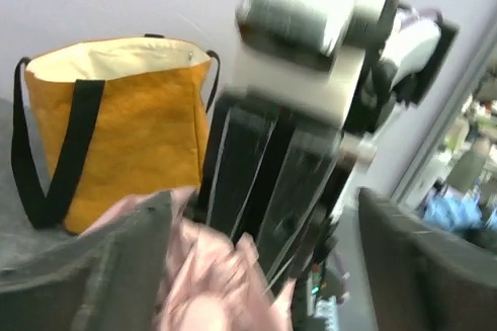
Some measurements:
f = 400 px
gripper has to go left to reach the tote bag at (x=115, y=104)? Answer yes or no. yes
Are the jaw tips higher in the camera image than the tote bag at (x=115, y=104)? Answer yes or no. No.
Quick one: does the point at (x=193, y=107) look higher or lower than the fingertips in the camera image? The point at (x=193, y=107) is higher in the camera image.
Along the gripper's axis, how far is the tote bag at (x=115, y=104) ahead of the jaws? Looks like 0.277 m.
